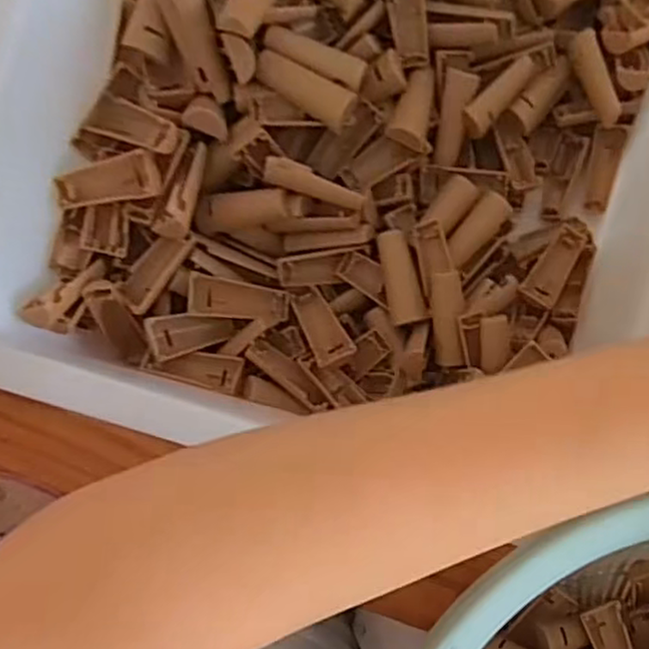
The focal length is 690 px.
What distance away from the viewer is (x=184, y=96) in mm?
400

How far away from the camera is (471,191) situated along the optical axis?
15.99 inches

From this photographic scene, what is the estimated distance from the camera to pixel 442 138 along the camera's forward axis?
415 mm

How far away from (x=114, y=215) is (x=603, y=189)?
0.889ft

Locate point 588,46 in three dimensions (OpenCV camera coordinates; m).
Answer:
(0.151, -0.150, 0.405)

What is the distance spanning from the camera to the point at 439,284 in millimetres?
377

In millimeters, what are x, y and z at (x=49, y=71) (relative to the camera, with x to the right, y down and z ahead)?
(-117, -107, 386)

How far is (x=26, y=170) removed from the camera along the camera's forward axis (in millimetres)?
381

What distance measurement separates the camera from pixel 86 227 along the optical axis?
403 mm

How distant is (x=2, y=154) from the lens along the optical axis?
368mm

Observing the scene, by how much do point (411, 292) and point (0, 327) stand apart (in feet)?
0.647

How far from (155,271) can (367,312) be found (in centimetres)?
11.1

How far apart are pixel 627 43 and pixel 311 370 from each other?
248 mm

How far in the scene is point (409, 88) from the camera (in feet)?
1.344

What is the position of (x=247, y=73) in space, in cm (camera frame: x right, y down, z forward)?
(-3.0, -11.4, 38.6)

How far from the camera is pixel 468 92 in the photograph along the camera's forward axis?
1.341ft

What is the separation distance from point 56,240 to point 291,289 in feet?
0.375
